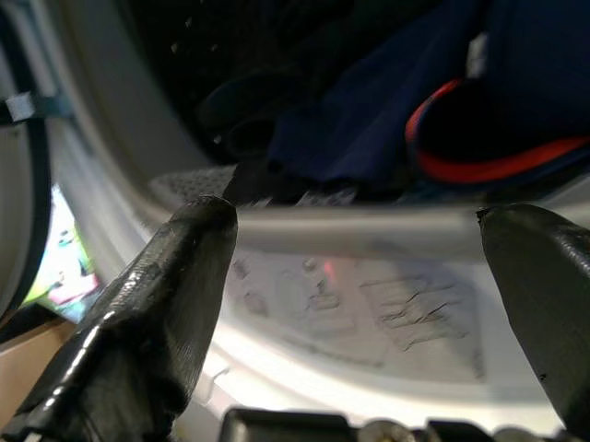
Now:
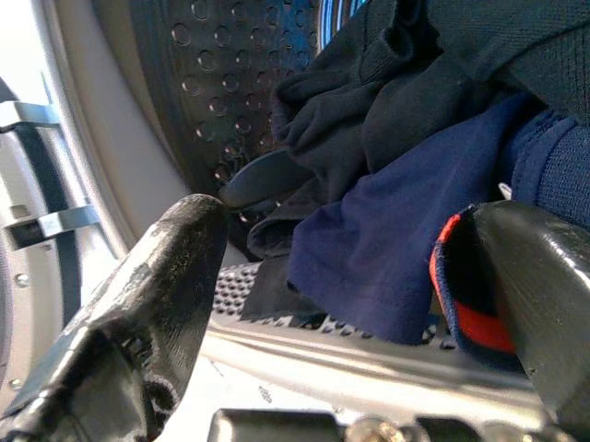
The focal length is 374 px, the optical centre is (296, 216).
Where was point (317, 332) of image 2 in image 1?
[296, 206]
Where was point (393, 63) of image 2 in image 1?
out of view
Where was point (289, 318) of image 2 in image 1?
[269, 199]
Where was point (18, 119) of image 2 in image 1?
out of view
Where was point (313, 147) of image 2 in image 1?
[299, 39]
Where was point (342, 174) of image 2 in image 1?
[324, 67]
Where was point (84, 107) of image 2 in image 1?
out of view
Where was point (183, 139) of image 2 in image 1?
[155, 50]
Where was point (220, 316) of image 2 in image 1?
hidden
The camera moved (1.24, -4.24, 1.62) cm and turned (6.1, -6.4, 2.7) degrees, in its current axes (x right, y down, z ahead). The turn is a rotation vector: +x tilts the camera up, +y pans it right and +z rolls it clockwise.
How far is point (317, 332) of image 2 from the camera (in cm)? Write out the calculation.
In image 1: (296, 206)
Lens distortion: small
Corrected for the turn = (296, 206) rotated by (-6.1, 6.4, -2.7) degrees = (339, 245)
Disparity in y = 245 − 332 = -87 px
Pixels from centre = 245 − 216 = 29 px
Depth = (focal length × move down − pixels from centre × move ahead) ÷ disparity = (374 × (-4.24) − 29 × 1.62) ÷ (-87) = (-1585.76 − 46.98) ÷ (-87) = -1632.74 ÷ (-87) = 18.8 cm
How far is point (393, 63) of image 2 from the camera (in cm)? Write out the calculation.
In image 1: out of view, so can't triangulate
Estimated depth ≈ 18.2 cm
